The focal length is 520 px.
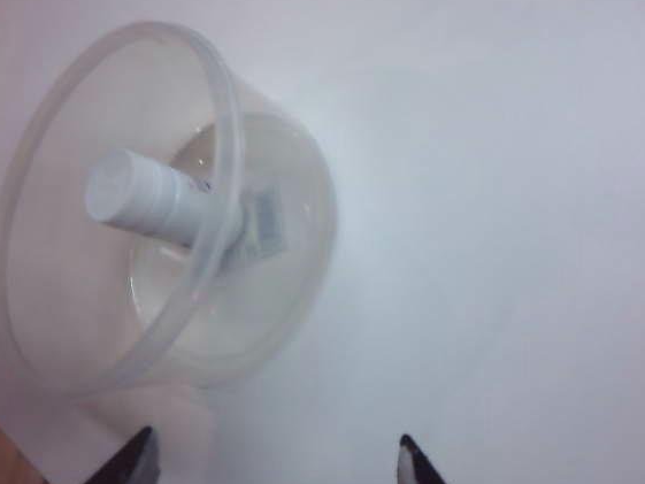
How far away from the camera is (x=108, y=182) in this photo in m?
0.215

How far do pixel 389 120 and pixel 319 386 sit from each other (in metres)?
0.116

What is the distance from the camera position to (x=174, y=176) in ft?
0.731

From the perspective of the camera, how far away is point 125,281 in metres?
0.305

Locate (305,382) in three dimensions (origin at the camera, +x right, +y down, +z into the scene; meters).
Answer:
(-0.007, 0.059, 0.221)

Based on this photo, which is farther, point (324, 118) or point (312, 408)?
point (324, 118)

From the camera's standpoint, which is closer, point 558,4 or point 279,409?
point 558,4

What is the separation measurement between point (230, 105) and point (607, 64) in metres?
0.128

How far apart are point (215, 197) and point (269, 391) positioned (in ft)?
0.329

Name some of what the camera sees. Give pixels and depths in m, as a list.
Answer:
- box (228, 128): 0.172 m

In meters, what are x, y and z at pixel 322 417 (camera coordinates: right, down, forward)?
(0.000, 0.071, 0.212)

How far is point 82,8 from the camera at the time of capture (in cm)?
42.2

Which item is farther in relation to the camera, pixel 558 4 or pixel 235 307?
pixel 235 307

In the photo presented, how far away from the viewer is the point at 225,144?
0.563 ft

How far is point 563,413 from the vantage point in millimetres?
163

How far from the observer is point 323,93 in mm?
250

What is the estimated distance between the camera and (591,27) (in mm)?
182

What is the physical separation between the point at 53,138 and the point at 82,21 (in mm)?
207
